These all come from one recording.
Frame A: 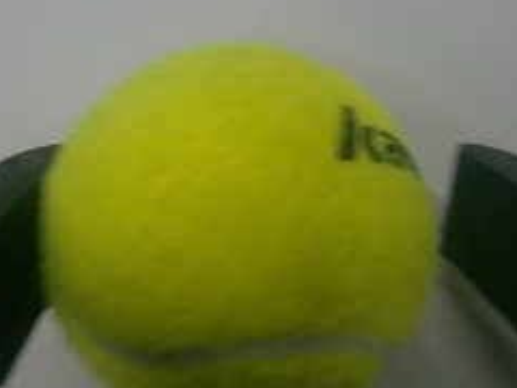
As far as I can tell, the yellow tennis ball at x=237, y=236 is 4.9 centimeters from the camera.
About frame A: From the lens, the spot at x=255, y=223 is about 5.0 centimeters away.
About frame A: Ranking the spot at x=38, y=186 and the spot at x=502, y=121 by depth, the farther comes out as the spot at x=502, y=121.
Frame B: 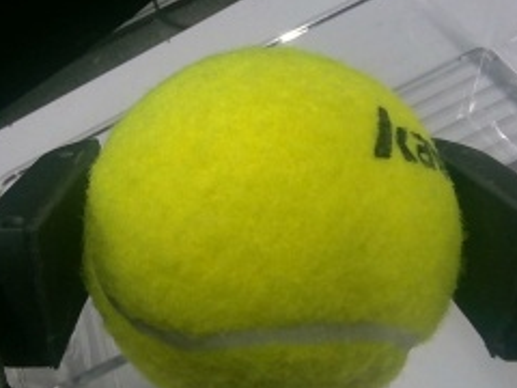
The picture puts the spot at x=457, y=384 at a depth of 19.7 centimeters.
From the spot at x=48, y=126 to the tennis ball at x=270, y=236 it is 29.6 centimeters.
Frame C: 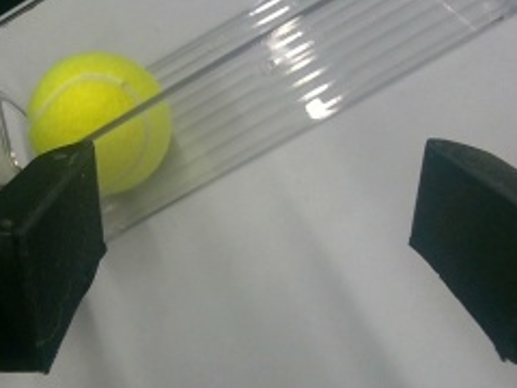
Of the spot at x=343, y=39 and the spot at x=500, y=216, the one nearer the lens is the spot at x=500, y=216.
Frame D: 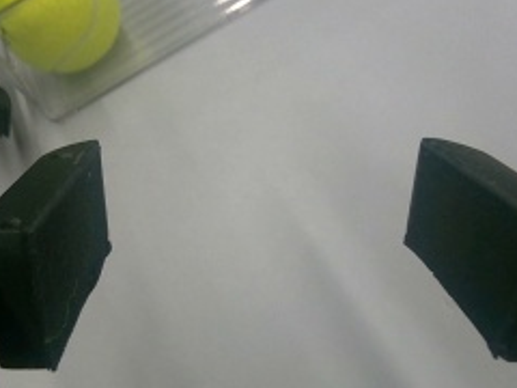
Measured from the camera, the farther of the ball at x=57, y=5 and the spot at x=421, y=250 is the ball at x=57, y=5.
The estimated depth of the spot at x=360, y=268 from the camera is 18.8 centimeters.
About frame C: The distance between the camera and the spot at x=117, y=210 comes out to 24.3 centimeters.
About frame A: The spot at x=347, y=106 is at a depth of 6.1 centimeters.
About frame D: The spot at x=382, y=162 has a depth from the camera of 20.7 centimeters.
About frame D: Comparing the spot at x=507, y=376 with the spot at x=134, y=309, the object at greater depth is the spot at x=134, y=309.
